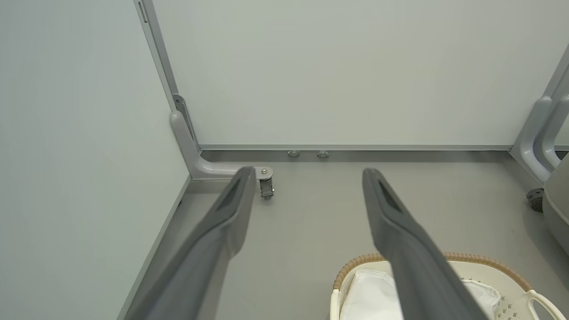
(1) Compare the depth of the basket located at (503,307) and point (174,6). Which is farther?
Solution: Point (174,6).
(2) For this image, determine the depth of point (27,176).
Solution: Somewhere near 28.8 cm.
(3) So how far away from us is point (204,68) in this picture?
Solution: About 65.6 cm.
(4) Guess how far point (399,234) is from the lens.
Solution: Maybe 7.5 cm.
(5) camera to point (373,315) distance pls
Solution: Close to 42.8 cm.
